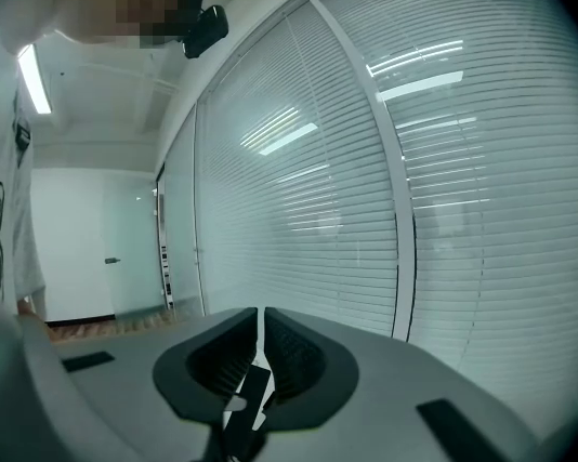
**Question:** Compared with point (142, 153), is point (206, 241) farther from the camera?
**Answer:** no

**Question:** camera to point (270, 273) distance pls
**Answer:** 60.9 cm

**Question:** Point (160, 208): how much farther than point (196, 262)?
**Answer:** 126.0 cm

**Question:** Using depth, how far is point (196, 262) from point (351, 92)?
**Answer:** 123.6 cm

